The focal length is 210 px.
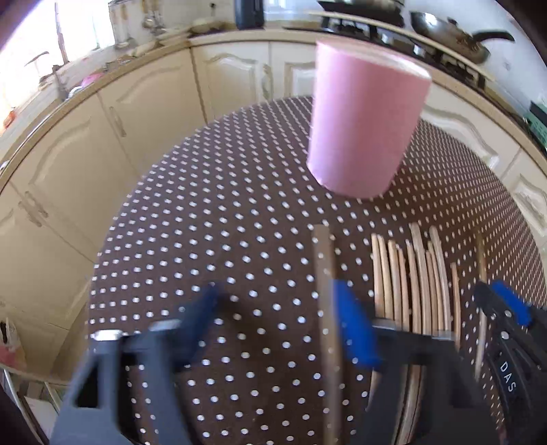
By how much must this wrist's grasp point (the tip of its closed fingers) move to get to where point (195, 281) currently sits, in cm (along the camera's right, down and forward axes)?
(-5.4, 0.1, 0.2)

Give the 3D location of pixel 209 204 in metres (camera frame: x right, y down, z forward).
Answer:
(-0.054, -0.020, 0.167)

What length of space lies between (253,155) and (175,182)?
0.266 ft

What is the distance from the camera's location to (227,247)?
0.484ft

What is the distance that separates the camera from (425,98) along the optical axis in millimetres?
91

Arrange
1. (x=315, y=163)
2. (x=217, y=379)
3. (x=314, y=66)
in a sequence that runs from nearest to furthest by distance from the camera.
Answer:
(x=217, y=379) < (x=315, y=163) < (x=314, y=66)

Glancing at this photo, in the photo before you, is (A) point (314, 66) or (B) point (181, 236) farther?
(A) point (314, 66)

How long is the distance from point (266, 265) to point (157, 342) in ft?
0.289

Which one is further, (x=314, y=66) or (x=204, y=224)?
(x=314, y=66)

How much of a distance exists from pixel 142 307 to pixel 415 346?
162 mm

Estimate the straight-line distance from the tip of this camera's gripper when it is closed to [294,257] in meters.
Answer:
0.023

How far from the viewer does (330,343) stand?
4.34 inches

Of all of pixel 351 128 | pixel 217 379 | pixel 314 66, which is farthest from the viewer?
pixel 314 66

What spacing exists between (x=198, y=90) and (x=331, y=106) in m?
0.975

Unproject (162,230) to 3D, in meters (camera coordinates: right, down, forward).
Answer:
(-0.092, 0.001, 0.154)

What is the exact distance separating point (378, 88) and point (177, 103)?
0.951 metres

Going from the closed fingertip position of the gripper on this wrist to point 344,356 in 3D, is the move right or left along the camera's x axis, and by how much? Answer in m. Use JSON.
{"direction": "right", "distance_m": 0.042}

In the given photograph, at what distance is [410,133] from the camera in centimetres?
11.9

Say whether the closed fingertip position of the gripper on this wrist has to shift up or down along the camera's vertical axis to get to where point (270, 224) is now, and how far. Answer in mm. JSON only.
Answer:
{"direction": "up", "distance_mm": 39}

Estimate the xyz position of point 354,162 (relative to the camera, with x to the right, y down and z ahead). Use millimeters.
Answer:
(58, -49, 141)

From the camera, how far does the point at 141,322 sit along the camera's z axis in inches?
4.50

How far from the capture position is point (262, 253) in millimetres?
144

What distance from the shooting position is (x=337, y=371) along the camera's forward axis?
0.100 m

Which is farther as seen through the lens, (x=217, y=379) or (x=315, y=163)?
(x=315, y=163)

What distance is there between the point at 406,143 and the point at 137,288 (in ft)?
0.758

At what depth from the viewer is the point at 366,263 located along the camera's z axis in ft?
0.453

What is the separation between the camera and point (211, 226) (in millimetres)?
156
